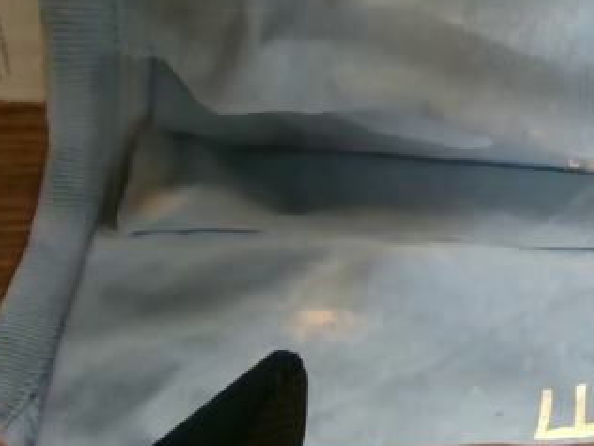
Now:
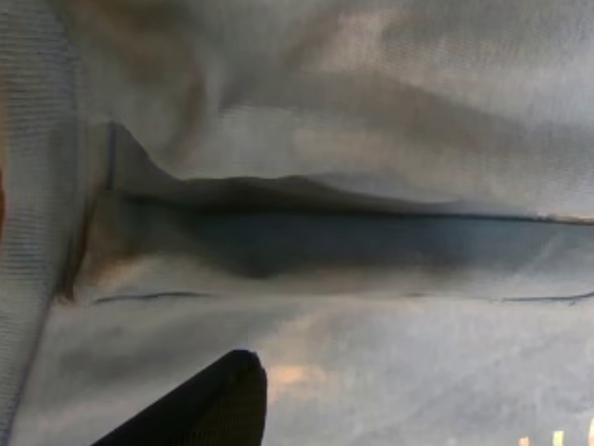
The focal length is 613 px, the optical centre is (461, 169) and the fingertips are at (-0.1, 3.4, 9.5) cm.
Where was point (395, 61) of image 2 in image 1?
out of view
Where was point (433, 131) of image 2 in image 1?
[470, 72]
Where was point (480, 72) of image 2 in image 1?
[520, 11]
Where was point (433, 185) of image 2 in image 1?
[469, 126]
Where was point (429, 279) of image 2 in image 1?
[460, 224]
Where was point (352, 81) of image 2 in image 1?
[392, 18]
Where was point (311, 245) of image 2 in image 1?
[345, 186]
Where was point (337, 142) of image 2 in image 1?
[376, 79]
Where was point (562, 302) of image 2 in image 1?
[592, 253]
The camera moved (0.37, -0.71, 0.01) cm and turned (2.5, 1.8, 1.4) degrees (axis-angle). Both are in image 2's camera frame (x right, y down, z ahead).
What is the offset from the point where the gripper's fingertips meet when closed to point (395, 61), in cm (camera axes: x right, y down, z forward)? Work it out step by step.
Same point in image 1: out of view, so can't triangulate
Depth by eye ≈ 13.7 cm
Right of the camera = (x − centre x) × depth / focal length = (395 − 461) × 13.7 / 613 = -1.5 cm
Down from the camera = (y − centre y) × depth / focal length = (61 − 169) × 13.7 / 613 = -2.4 cm
From the fingertips = (right, down, depth) − fingertips = (-1.5, -2.4, 13.7) − (-0.1, 3.4, 9.5) = (-1.4, -5.8, 4.2) cm
Between the fingers? no
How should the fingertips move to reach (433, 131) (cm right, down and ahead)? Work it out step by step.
Same point in image 1: (470, 72)
Lens distortion: small
Corrected for the turn = (470, 72) rotated by (-2.5, -1.8, -1.4) degrees = (449, 99)
Disparity in y = 99 − 131 = -32 px
Pixels from centre = 99 − 169 = -70 px
Depth = (focal length × move down − pixels from centre × move ahead) / disparity = (613 × (-0.71) − (-70) × 0.01) / (-32) = (-435.23 − (-0.7)) / (-32) = -434.53 / (-32) = 13.6 cm
Right of the camera = (x − centre x) × depth / focal length = (433 − 461) × 13.6 / 613 = -0.6 cm
Down from the camera = (y − centre y) × depth / focal length = (131 − 169) × 13.6 / 613 = -0.8 cm
From the fingertips = (right, down, depth) − fingertips = (-0.6, -0.8, 13.6) − (-0.1, 3.4, 9.5) = (-0.5, -4.2, 4.1) cm
Between the fingers? no
